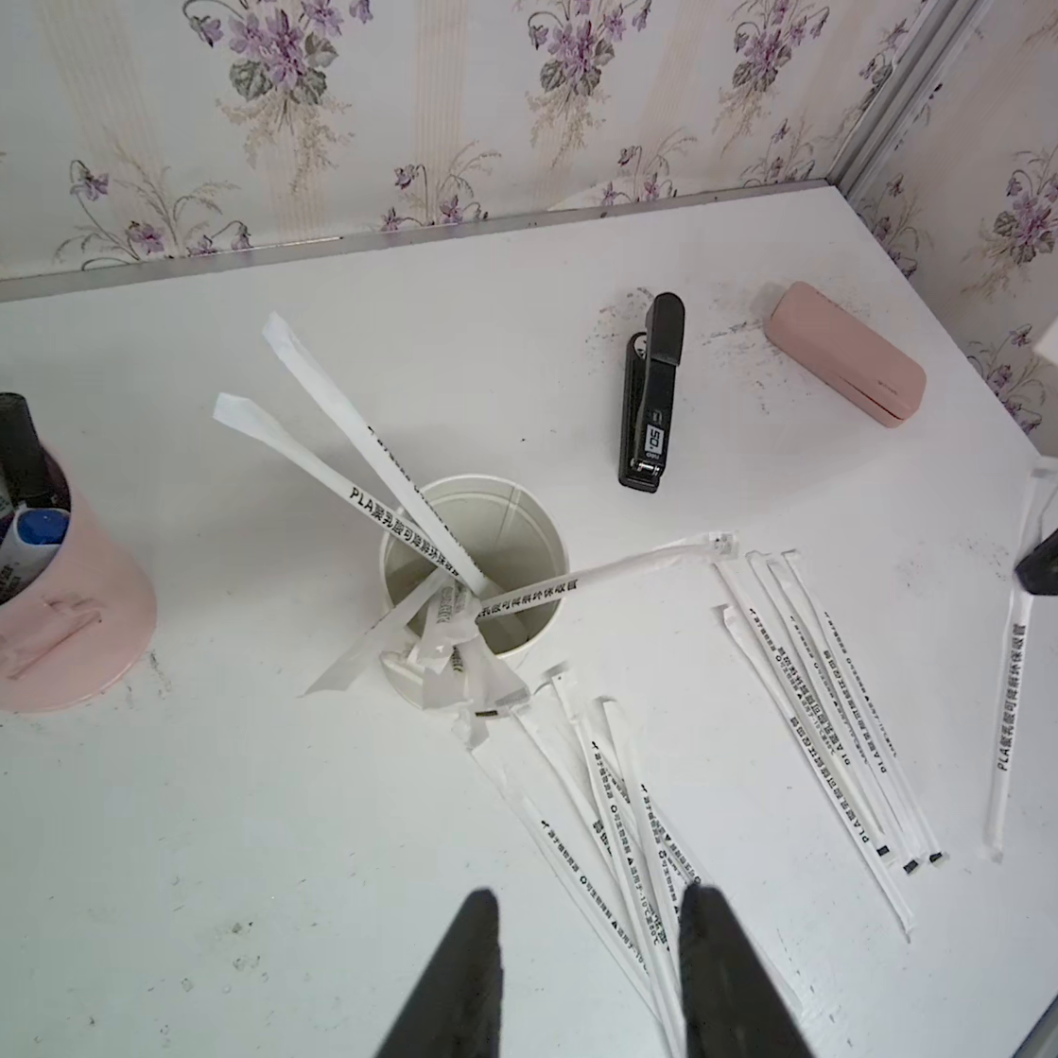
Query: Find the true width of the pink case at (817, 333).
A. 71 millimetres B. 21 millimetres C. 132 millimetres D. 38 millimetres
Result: A.
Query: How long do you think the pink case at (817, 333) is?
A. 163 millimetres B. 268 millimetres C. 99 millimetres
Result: A.
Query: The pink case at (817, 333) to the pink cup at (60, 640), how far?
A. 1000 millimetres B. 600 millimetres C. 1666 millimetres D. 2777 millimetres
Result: B.
